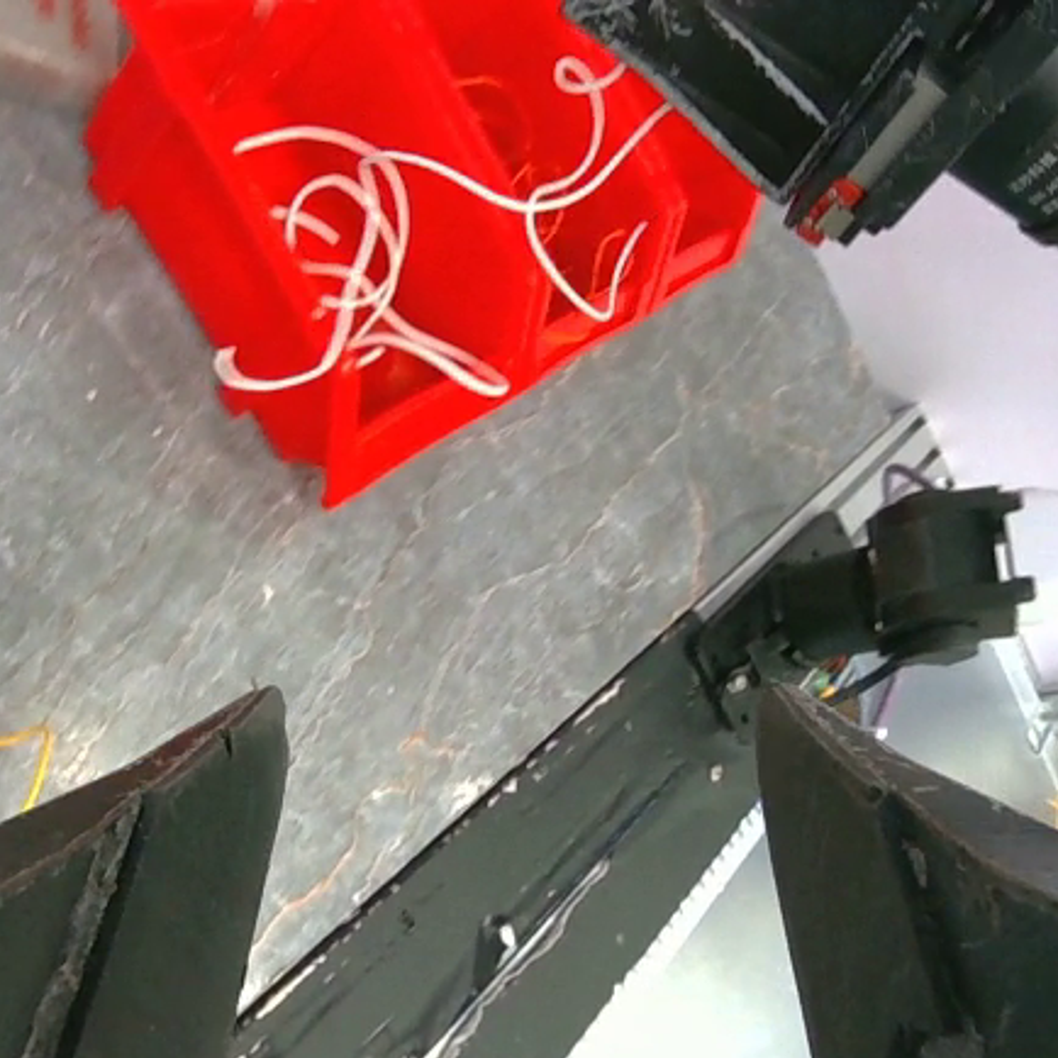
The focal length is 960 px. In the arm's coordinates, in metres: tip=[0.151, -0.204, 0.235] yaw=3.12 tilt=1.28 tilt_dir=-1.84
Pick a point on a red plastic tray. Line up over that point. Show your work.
Red plastic tray: at (444, 79)
Spot straight below the gripper: (87, 814)
Offset right in the picture ~ 0.074 m
Offset up in the picture ~ 0.293 m
Picture right, in the arm's axes = (cos(yaw), sin(yaw)) = (cos(3.12), sin(3.12)) = (-1.000, 0.022)
Picture up, in the arm's axes = (-sin(yaw), cos(yaw)) = (-0.022, -1.000)
Move = offset right * picture right + offset up * picture up = 0.074 * (-1.000, 0.022) + 0.293 * (-0.022, -1.000) = (-0.080, -0.291) m
Target = tip + move = (0.151, -0.204) + (-0.080, -0.291) = (0.071, -0.495) m
Distance to move = sqrt((-0.080)**2 + (-0.291)**2) = 0.302 m
Lined up already (within 0.02 m)? 0.302 >= 0.02, so no
